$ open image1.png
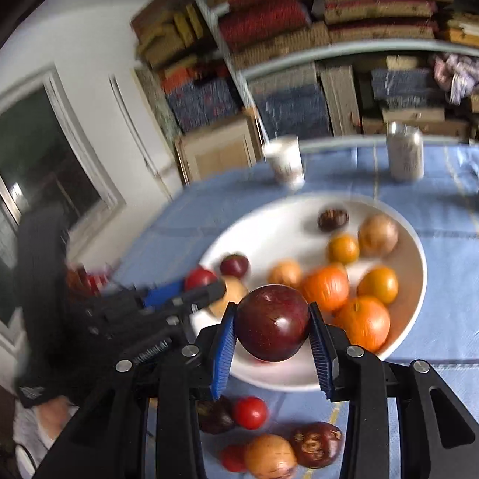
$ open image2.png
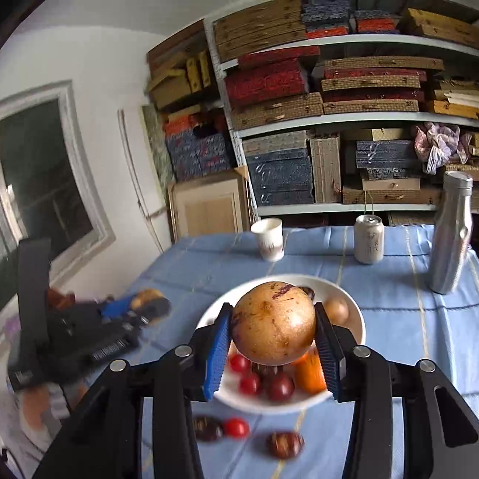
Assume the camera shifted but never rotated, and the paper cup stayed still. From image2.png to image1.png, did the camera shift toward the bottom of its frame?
yes
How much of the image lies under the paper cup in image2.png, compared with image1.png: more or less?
less
